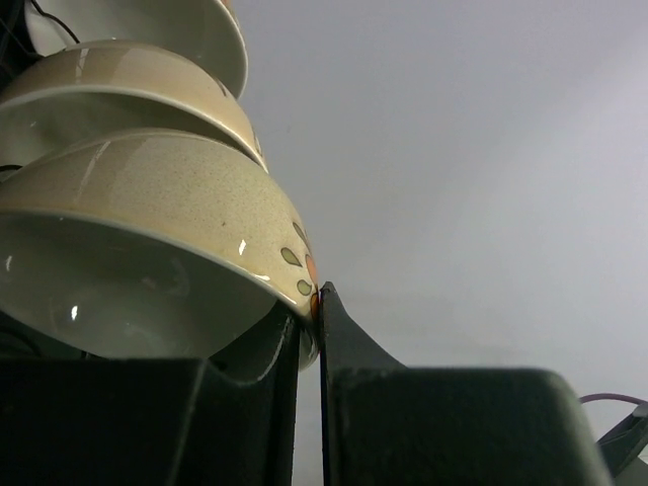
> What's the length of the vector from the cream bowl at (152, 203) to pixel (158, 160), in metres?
0.017 metres
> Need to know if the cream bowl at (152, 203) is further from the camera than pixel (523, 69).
no
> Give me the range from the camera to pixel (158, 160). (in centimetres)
10.8 centimetres
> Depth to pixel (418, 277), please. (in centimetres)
49.1 centimetres
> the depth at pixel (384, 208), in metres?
0.459 metres
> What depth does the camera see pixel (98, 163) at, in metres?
0.103 metres
